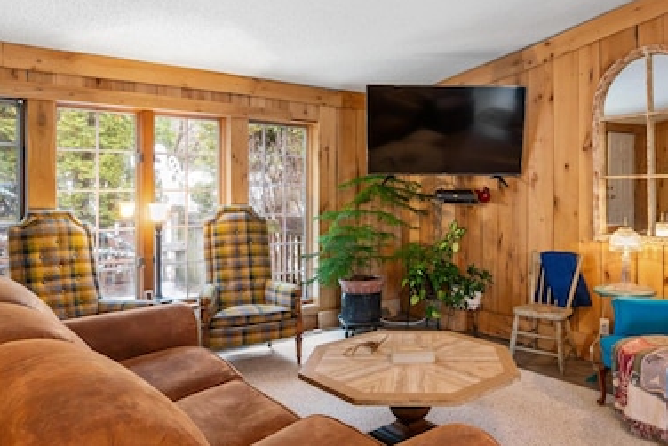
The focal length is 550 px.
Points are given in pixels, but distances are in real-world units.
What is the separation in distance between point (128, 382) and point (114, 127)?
3.86m

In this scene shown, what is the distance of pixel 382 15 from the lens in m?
3.65

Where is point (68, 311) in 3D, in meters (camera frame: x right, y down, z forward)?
(-1.66, 0.55, 3.90)

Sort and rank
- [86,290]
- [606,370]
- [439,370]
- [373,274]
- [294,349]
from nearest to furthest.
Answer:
[439,370] → [606,370] → [86,290] → [294,349] → [373,274]

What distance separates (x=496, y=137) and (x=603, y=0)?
4.47 feet

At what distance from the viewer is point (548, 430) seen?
9.45ft

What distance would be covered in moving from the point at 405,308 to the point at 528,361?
1.82 meters

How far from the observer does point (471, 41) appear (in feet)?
14.0

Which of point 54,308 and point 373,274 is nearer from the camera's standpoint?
point 54,308

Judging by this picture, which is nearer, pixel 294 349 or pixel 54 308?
pixel 54 308

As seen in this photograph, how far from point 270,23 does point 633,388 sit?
3140mm

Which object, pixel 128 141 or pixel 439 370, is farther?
pixel 128 141

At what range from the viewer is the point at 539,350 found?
395cm

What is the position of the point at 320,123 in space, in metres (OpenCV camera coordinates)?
(-0.11, -0.98, 5.38)

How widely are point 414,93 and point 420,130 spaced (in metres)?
0.32

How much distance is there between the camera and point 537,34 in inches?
162

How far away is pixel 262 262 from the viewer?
468 centimetres

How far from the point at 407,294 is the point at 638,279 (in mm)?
2488

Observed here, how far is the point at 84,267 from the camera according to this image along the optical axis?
4.03 metres

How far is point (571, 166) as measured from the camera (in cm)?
410

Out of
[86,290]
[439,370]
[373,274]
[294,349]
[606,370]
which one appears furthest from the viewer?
[373,274]

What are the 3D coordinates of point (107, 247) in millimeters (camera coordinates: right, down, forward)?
(-1681, 170, 4548)

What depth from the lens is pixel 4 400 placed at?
1017 millimetres
